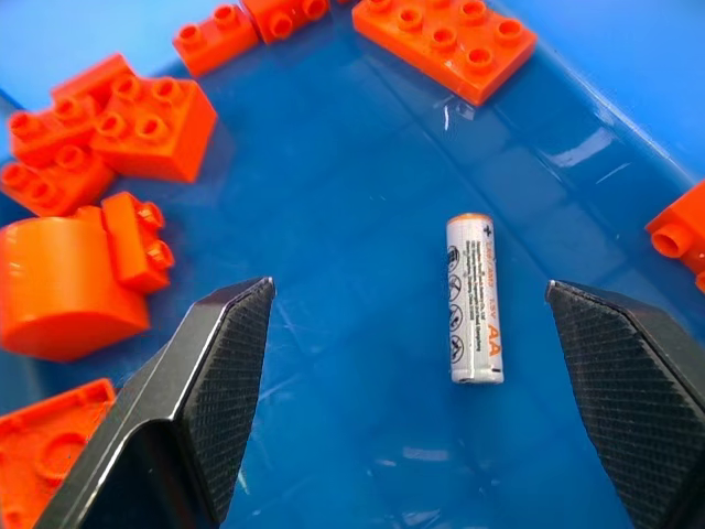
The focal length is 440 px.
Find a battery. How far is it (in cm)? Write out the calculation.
Position in the image: (474, 298)
Opposite edges: (472, 213), (477, 382)
Apparent span = sqrt((477 - 472)**2 + (382 - 213)**2) = 169 px
True span ~ 5.0 cm
Distance = focal length * true span / apparent span = 440 * 5.0 / 169 = 13.0 cm
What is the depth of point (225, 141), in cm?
16.8
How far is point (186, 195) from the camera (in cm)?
16.1
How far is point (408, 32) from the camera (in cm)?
16.0
